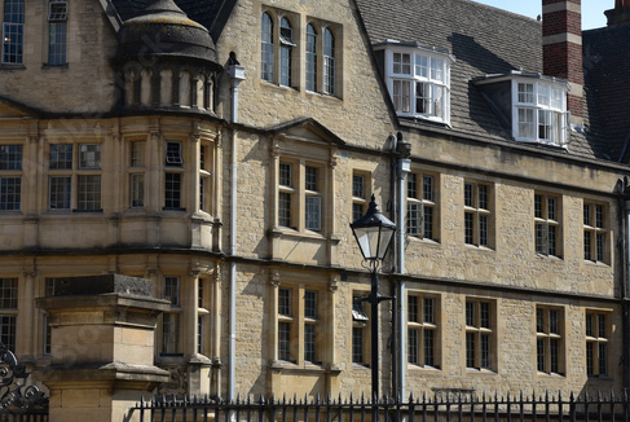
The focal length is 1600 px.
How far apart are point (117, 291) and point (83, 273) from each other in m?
13.9

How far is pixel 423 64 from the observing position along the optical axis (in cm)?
3644

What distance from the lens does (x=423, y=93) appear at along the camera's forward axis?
3661 cm

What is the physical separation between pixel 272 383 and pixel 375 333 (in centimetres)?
1191

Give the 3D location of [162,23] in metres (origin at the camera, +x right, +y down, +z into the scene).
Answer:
(-2.87, -3.51, 30.04)

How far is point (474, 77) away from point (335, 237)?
8576 mm

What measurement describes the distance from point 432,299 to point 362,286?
2361 mm

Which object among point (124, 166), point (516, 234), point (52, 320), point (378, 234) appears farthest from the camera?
point (516, 234)

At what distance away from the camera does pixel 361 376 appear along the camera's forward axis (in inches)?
1320

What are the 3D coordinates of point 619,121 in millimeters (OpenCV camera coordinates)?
(8093, -2390, 42186)

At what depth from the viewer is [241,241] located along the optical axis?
31.0 meters

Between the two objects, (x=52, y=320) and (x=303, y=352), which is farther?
(x=303, y=352)

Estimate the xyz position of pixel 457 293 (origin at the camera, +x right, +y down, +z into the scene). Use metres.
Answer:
(3.20, 1.84, 35.82)

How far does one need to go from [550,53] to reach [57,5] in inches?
605

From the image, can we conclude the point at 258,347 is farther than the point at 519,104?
No

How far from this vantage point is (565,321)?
38703 millimetres

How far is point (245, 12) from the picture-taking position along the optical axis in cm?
3158

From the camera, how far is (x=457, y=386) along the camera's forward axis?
3557 cm

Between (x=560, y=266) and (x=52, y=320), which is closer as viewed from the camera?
(x=52, y=320)

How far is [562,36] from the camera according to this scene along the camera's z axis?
41370mm

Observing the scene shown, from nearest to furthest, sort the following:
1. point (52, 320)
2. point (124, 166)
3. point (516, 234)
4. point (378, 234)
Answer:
point (52, 320)
point (378, 234)
point (124, 166)
point (516, 234)

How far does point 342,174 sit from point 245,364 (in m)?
4.88

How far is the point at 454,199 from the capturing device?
118 ft
